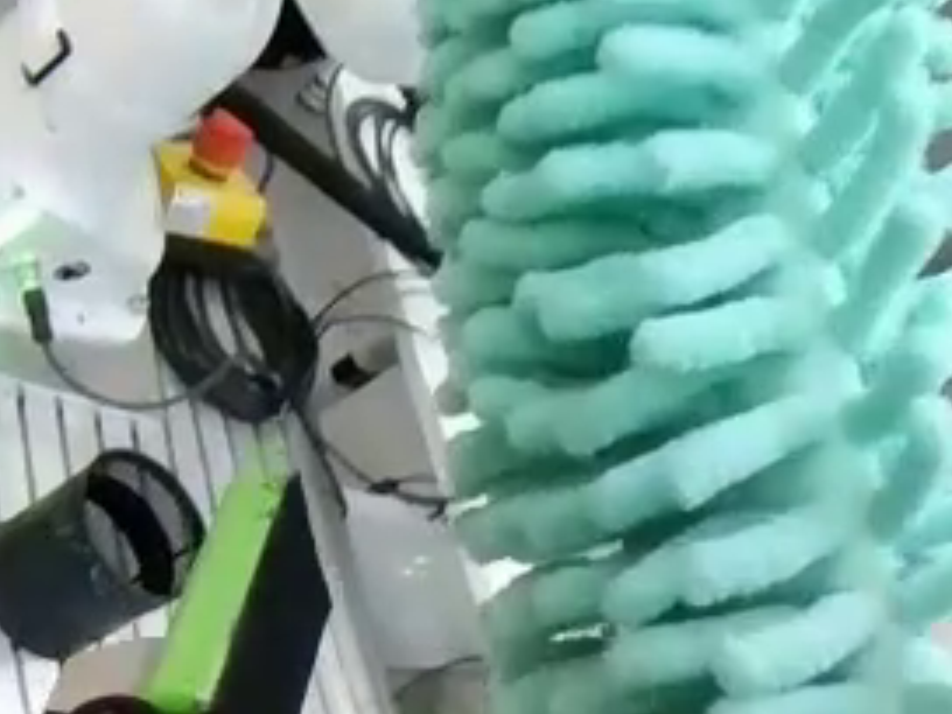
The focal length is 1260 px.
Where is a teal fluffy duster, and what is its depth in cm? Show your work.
Pixel: (698, 85)
Opposite edges: (431, 207), (925, 158)
Apparent span = sqrt((925 - 431)^2 + (207 - 158)^2) = 496 px
True span: about 6.8 cm
Depth = focal length * true span / apparent span = 1260 * 6.8 / 496 = 17.3 cm
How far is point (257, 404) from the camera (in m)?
0.844
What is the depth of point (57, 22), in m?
0.560
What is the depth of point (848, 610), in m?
0.141
